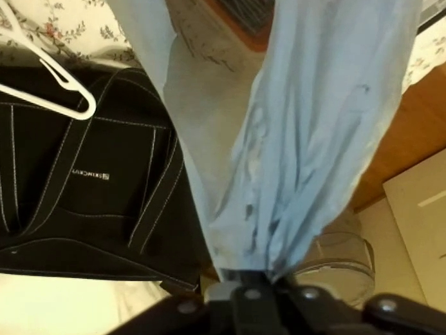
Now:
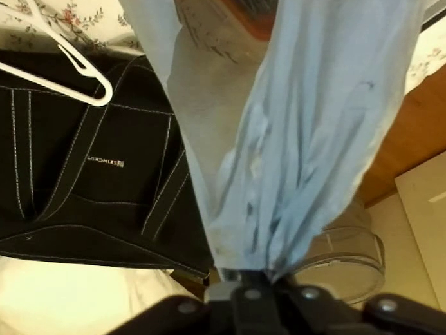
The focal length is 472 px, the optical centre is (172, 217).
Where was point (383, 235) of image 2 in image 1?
[372, 240]
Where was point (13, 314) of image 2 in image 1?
[1, 327]
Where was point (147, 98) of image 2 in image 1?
[131, 110]
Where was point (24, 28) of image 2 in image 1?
[5, 42]
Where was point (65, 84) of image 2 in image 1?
[48, 98]
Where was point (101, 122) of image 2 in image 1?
[85, 136]
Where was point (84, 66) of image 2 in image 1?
[66, 80]
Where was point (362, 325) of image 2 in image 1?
on the gripper
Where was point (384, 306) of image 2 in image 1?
on the gripper
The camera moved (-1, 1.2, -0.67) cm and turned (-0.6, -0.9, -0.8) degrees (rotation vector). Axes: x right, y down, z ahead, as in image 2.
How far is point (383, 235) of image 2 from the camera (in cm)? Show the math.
Match in image 1: (372, 240)
Lens distortion: small
With the camera's turn undone = (372, 240) rotated by (0.6, 0.9, 0.8) degrees = (380, 238)
Shift in x = 380 - 383 = -3 px, too small to triangulate
Depth by eye ≈ 208.1 cm
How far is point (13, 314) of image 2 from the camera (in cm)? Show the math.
Match in image 1: (1, 327)
Lens distortion: small
With the camera's turn undone = (1, 327) rotated by (0.6, 0.9, 0.8) degrees = (8, 319)
Shift in x = 8 - 13 = -5 px, too small to triangulate
Depth by eye ≈ 104.4 cm
